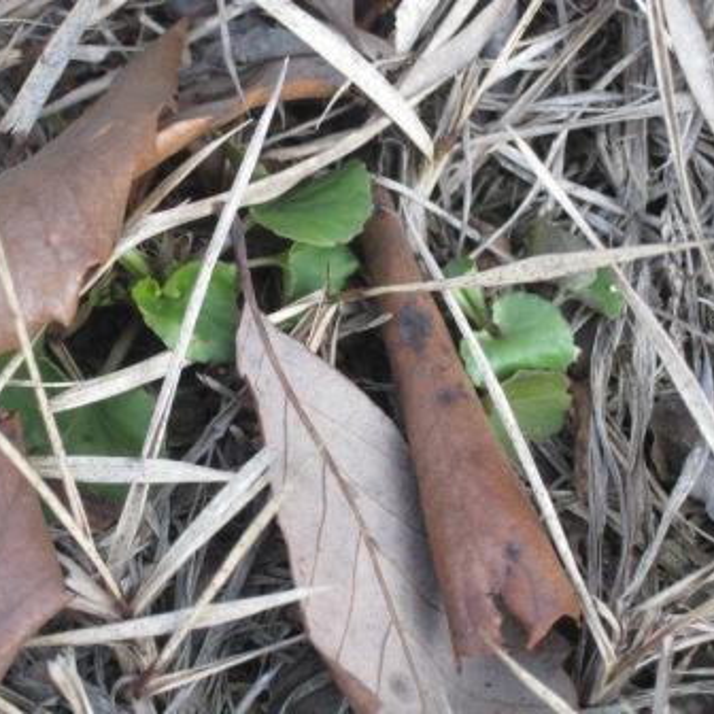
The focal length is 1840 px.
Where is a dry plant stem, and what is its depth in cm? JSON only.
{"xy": [190, 328], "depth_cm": 35.2}
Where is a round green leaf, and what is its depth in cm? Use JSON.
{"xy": [81, 421], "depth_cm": 36.5}
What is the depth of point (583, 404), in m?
0.376
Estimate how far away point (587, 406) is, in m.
0.376
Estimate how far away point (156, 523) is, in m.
0.356
